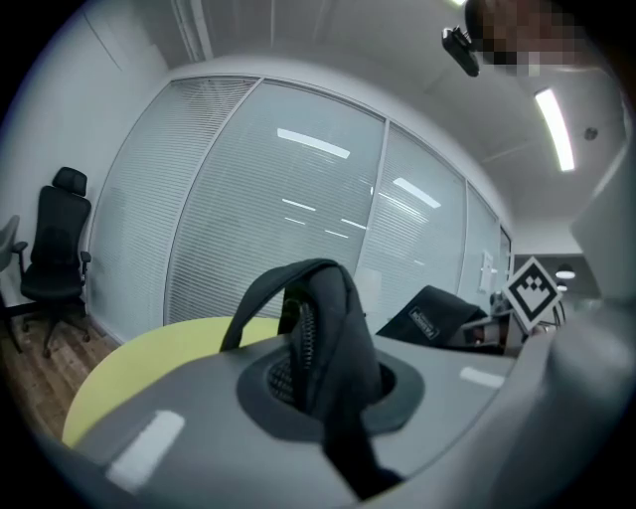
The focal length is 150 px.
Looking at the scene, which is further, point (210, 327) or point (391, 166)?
point (391, 166)

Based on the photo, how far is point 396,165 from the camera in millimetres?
982

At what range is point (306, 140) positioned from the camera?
0.84 m

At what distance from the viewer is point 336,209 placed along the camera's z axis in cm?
87.2

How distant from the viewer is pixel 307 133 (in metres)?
0.84

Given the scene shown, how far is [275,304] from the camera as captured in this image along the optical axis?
78.8cm

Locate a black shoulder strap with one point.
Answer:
[323, 318]

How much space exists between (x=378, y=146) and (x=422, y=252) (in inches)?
34.47

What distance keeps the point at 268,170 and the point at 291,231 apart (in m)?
0.39

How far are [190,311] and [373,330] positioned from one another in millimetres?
1152

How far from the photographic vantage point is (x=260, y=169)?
78.1 cm

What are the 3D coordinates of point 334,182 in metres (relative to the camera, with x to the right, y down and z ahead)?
(0.090, -0.445, 0.874)

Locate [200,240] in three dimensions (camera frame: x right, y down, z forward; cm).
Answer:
(-66.5, -7.8, 70.3)

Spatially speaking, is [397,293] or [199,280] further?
[397,293]

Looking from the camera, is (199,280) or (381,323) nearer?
(199,280)

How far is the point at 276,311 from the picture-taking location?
787 mm

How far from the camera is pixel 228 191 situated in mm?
740

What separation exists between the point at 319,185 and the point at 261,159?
38.7 centimetres
